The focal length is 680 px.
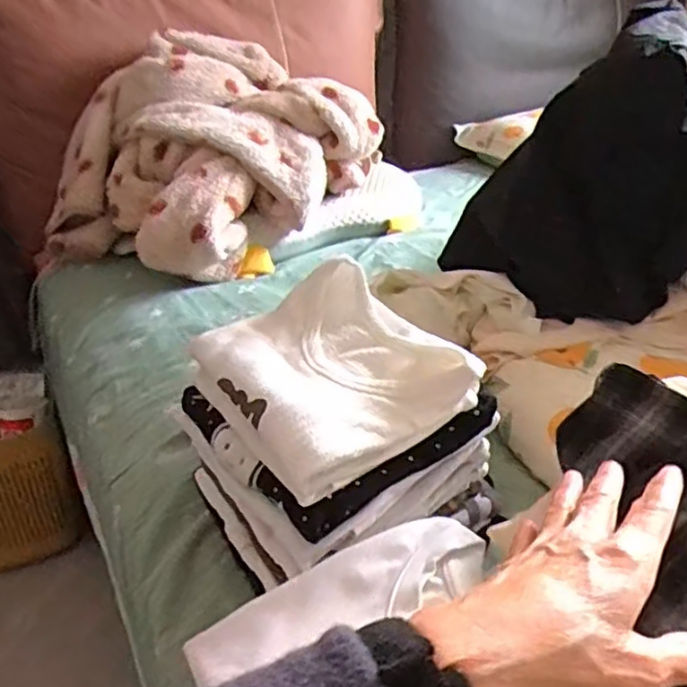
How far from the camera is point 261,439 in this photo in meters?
0.48

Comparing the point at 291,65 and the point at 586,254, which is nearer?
the point at 586,254

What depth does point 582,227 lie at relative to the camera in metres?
0.70

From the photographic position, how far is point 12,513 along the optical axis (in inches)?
49.97

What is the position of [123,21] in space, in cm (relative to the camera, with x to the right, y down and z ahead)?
(-42.5, -62.1, 132.2)

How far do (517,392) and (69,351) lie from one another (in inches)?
25.37

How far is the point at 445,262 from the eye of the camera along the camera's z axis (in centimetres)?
81.6

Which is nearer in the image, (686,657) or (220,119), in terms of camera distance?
(686,657)

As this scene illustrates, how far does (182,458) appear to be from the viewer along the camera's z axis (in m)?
0.69

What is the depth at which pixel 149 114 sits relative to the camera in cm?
113.3

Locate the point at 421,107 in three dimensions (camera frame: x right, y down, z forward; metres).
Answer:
(0.195, -0.594, 1.721)

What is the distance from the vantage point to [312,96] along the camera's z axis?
44.69 inches

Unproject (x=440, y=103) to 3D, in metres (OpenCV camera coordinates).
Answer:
(0.244, -0.602, 1.717)

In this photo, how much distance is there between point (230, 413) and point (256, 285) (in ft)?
2.02

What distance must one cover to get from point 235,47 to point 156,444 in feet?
2.68

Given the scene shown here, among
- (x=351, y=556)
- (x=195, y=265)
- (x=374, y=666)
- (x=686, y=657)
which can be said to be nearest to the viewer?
(x=374, y=666)

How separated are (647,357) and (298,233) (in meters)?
0.65

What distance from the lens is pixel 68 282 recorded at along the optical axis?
116.3 cm

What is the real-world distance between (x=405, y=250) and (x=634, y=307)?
0.53m

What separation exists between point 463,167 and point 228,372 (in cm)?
135.0

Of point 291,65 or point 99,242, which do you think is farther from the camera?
point 291,65

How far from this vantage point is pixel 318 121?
1149mm

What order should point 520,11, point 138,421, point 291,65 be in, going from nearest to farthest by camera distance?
1. point 138,421
2. point 291,65
3. point 520,11
